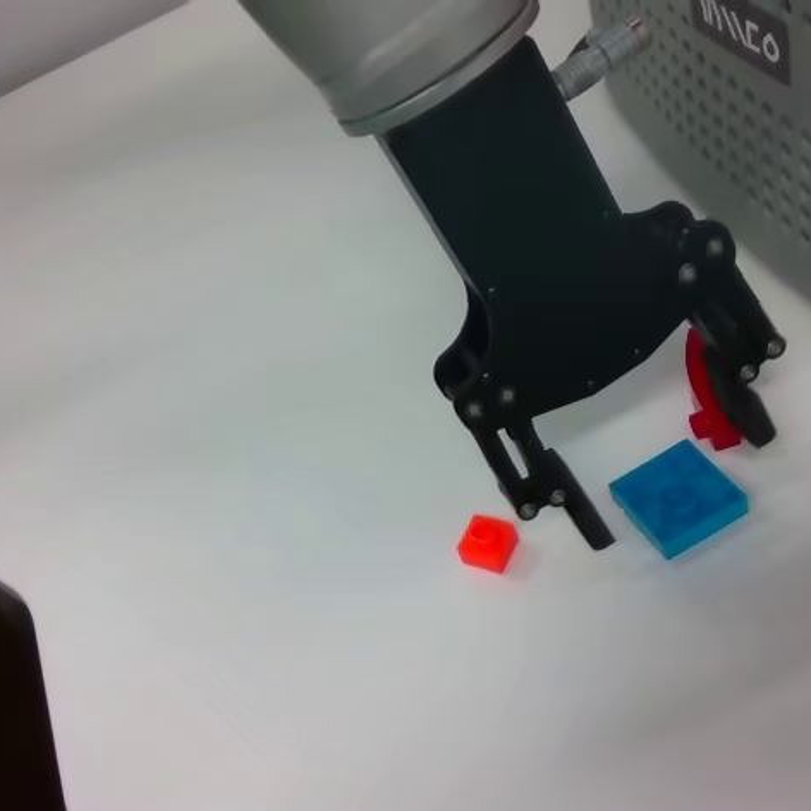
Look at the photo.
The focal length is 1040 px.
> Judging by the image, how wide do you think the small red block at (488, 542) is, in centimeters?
1.8
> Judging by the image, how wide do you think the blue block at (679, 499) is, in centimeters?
3.4
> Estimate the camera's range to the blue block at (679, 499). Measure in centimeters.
34.6
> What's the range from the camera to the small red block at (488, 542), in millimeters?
356
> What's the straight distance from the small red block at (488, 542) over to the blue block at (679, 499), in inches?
2.6
